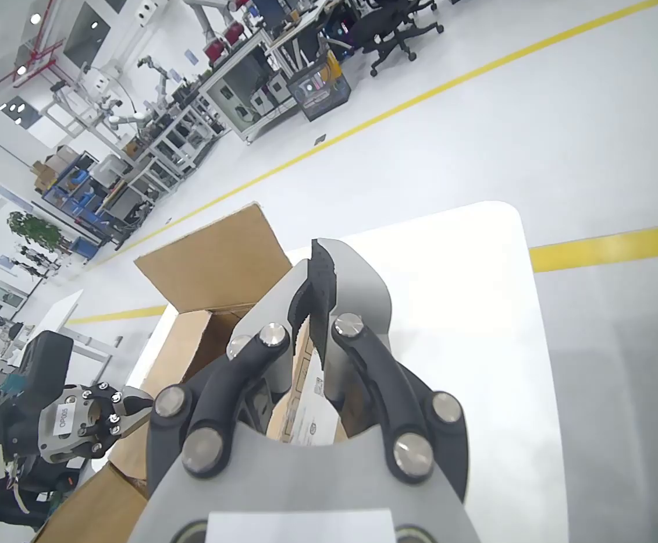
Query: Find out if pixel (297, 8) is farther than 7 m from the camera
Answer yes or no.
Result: No
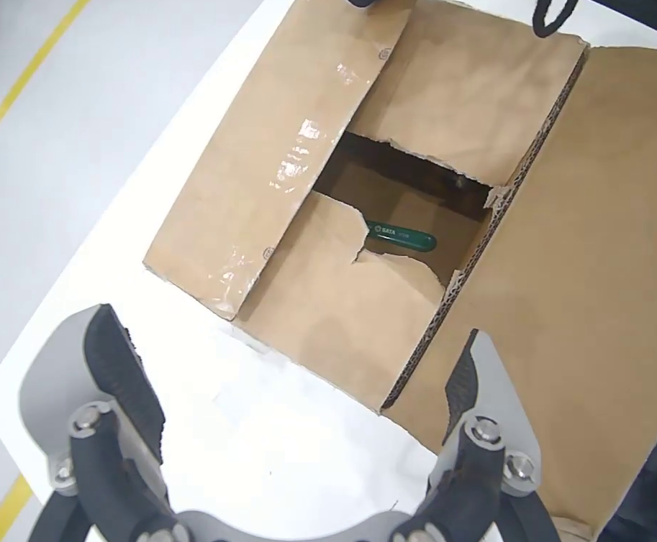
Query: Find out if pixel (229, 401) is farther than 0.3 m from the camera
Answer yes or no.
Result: Yes
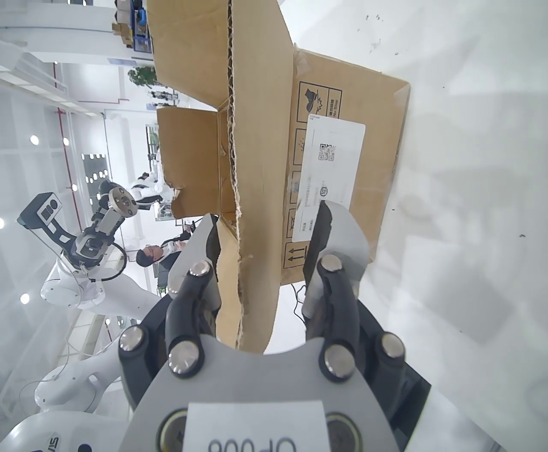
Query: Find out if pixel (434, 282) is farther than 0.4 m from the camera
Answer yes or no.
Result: No
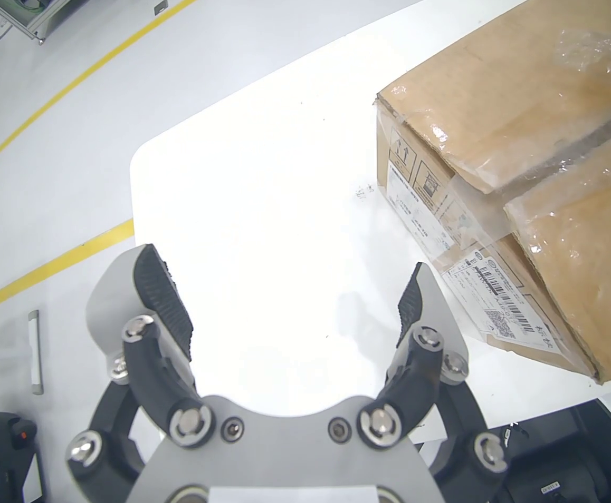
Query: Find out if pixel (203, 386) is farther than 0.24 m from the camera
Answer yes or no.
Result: Yes
